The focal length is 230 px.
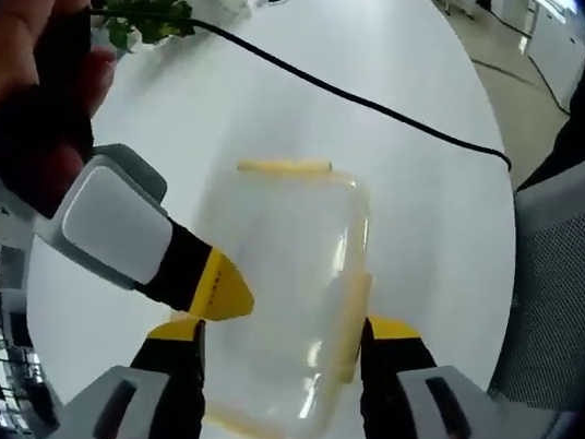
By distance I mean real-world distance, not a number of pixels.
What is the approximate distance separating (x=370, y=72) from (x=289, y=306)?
27.9cm

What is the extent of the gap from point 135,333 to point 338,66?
434 mm

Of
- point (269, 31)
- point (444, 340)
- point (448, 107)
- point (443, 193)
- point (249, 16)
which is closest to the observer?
point (444, 340)

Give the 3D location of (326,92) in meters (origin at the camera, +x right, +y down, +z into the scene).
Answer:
(0.040, -0.149, 0.240)

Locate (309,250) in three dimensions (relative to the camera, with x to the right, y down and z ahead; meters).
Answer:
(0.014, 0.026, 0.194)

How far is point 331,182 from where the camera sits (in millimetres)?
207

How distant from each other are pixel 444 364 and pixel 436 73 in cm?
32.6

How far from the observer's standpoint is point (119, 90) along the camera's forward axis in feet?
1.548

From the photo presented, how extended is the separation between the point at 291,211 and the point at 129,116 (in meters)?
0.442

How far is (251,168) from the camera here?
23.4 cm

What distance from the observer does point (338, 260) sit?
7.29 inches

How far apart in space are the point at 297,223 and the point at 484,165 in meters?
0.202

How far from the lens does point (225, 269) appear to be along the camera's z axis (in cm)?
9.0

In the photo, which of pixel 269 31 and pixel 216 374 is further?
pixel 269 31

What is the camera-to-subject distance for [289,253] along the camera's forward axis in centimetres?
19.8

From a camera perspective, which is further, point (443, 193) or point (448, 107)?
point (448, 107)

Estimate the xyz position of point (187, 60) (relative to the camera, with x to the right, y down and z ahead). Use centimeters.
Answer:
(-22.8, -33.9, 37.1)

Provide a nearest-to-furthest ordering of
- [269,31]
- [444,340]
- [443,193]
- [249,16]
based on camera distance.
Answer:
[444,340], [443,193], [269,31], [249,16]

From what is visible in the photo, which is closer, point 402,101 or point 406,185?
point 406,185

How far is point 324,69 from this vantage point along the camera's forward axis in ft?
0.833

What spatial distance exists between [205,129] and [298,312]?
0.247 meters

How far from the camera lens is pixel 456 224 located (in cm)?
16.6

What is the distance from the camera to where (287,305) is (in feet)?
0.607
